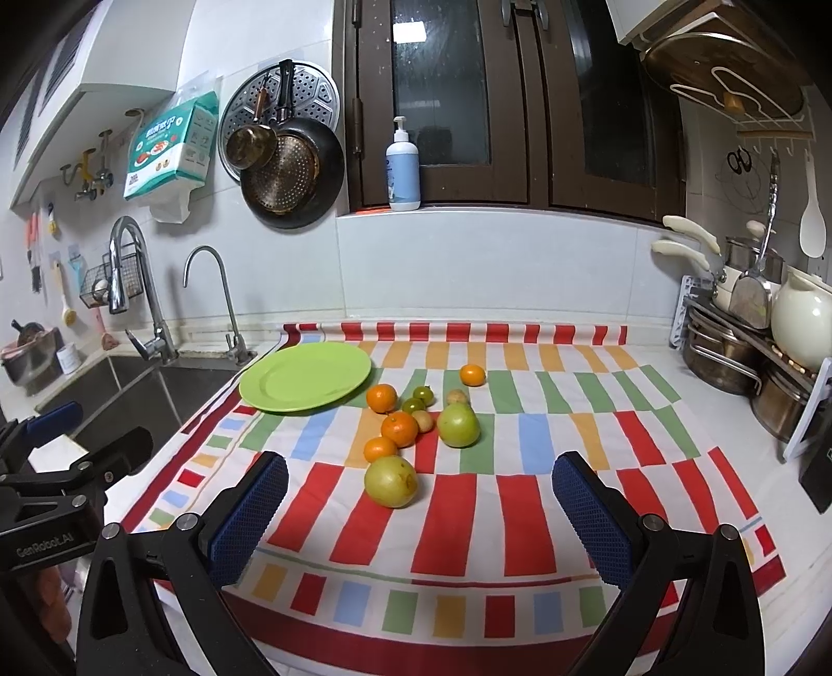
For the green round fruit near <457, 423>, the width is 4.5 cm.
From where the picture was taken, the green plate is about 50.8 cm away.
